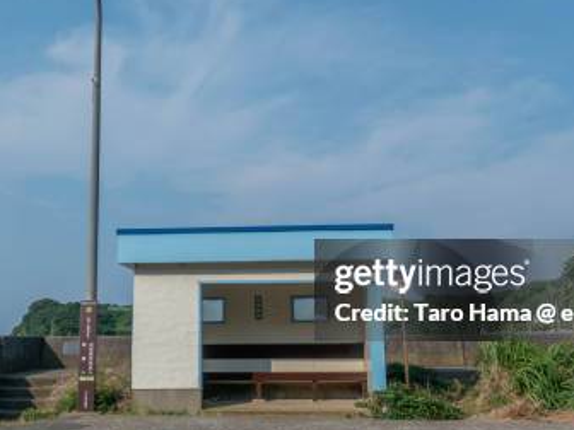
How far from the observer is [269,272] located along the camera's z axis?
584 inches

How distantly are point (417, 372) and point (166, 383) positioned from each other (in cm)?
550

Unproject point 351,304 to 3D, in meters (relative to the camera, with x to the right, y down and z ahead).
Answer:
(1.25, 1.77, 16.02)

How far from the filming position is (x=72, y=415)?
13.3 metres

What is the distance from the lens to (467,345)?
75.5 ft

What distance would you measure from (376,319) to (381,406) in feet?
5.45

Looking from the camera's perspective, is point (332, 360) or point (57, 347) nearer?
point (332, 360)

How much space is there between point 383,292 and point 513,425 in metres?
3.48

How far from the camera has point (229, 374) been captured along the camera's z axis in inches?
664

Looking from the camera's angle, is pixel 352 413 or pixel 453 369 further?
pixel 453 369

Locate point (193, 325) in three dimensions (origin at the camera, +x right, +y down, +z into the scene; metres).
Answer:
(-1.71, 2.02, 14.67)

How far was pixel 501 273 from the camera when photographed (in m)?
16.6

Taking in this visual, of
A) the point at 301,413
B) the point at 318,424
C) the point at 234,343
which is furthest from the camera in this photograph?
the point at 234,343

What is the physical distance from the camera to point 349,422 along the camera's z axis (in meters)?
12.7

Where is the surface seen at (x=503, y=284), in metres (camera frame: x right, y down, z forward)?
(4.36, 1.40, 16.72)

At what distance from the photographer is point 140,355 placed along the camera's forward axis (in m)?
14.6

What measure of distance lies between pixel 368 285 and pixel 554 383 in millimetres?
3511

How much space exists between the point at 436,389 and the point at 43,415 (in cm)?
725

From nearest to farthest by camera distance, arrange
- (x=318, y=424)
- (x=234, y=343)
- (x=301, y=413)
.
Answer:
1. (x=318, y=424)
2. (x=301, y=413)
3. (x=234, y=343)

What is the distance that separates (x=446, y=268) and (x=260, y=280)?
13.0 feet

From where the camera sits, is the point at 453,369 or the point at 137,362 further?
the point at 453,369

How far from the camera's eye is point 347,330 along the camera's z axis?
17.3m

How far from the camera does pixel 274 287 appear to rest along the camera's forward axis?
17.9m
